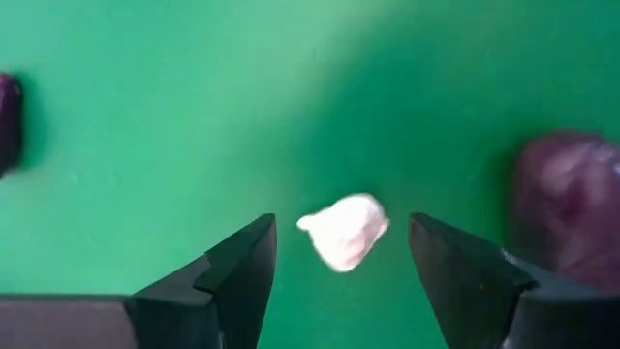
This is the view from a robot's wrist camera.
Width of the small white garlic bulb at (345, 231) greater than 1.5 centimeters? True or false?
True.

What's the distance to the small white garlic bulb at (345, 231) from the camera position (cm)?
Roughly 13.1 centimeters.

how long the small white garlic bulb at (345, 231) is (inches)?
Looks like 1.4 inches.

